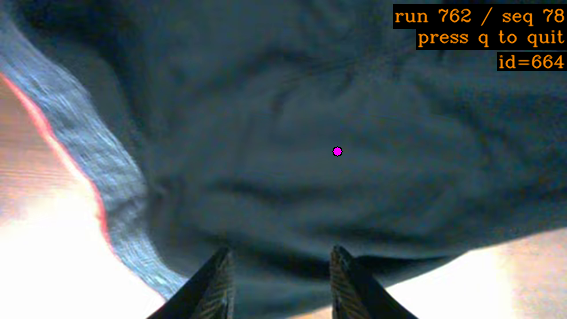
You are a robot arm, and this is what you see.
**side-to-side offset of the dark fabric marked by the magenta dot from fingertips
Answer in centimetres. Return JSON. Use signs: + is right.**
{"right_cm": 3.8}

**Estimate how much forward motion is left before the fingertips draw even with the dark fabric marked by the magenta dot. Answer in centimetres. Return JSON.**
{"value_cm": 11.8}

